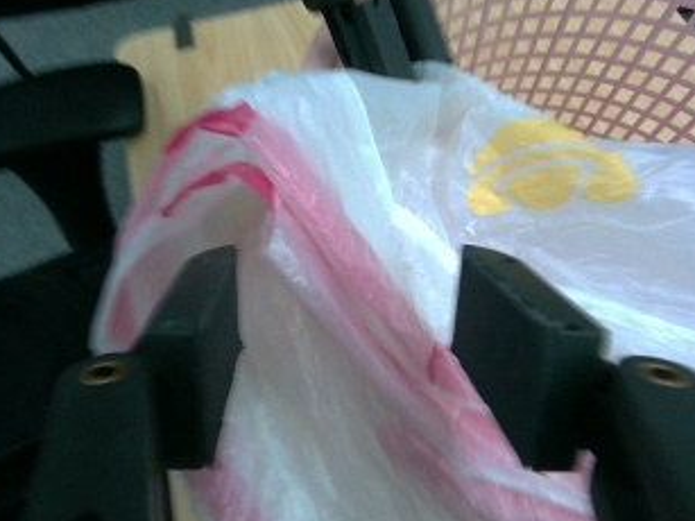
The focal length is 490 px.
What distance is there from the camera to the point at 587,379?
0.250 feet

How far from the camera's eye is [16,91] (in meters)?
0.452

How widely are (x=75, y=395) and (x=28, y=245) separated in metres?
1.278

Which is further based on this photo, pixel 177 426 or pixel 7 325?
pixel 7 325

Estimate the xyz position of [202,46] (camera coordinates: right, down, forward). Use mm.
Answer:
(-160, -235, 525)

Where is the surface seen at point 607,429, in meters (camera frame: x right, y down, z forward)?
(0.036, 0.024, 0.072)

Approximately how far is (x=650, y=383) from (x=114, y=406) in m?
0.071

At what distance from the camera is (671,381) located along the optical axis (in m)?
0.072

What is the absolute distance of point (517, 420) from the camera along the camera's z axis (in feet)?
0.272

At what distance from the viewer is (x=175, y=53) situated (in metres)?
0.520

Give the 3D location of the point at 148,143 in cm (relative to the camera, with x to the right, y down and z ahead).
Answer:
(-19.7, -11.5, 46.9)

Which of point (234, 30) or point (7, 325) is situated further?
point (234, 30)

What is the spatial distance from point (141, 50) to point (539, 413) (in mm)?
572

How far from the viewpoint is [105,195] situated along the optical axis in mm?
576

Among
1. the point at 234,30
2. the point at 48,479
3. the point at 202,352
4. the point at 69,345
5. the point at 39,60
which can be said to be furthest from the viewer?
the point at 39,60

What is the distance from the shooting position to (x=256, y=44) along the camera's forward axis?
52.7 cm

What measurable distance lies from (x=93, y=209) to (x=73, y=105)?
0.150 metres

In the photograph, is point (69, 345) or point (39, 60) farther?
point (39, 60)

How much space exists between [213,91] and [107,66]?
0.107m

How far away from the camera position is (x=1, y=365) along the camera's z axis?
367 millimetres

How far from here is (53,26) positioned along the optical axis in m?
1.353

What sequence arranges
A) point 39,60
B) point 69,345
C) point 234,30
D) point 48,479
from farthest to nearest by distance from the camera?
point 39,60
point 234,30
point 69,345
point 48,479
